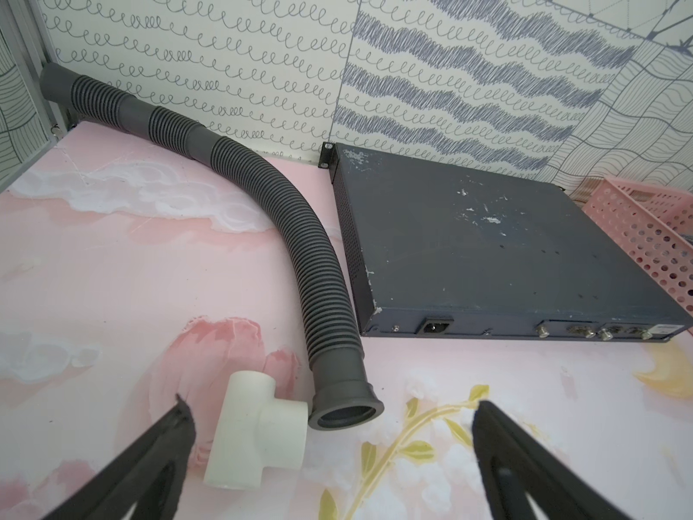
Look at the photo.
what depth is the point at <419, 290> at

0.293 metres.

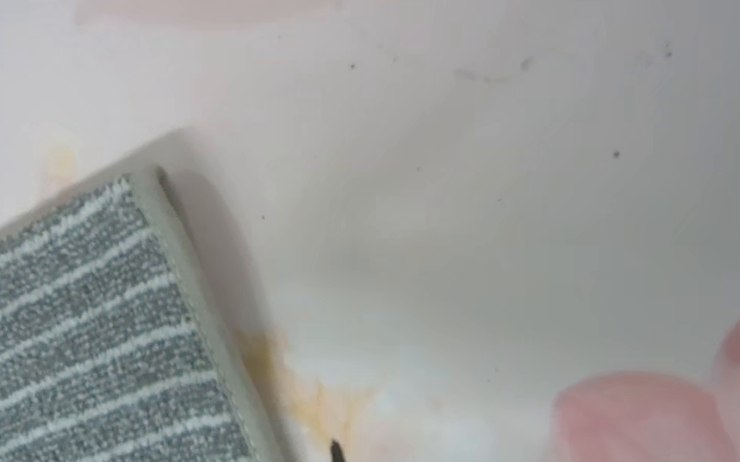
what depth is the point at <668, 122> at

0.140 metres.

